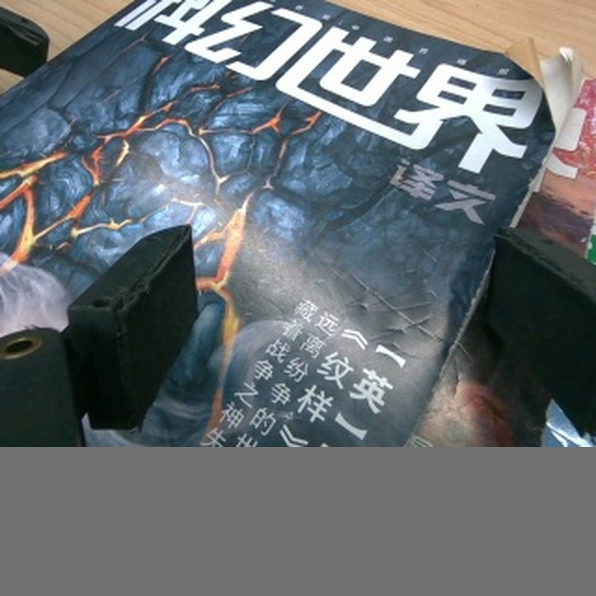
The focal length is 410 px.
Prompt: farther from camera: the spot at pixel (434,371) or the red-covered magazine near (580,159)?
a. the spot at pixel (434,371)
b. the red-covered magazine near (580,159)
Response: b.

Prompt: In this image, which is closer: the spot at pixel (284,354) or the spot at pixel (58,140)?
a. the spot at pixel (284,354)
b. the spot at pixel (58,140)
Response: a.

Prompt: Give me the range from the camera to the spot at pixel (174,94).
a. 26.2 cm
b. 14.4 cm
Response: b.

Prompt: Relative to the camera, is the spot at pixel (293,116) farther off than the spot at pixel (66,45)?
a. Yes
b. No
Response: b.

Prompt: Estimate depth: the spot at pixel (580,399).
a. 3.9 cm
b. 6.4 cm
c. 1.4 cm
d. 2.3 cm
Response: b.

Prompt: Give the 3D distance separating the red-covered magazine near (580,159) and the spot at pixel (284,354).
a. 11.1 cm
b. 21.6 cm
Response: a.

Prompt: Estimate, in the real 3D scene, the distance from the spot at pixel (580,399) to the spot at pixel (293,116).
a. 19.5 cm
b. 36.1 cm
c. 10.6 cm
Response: c.

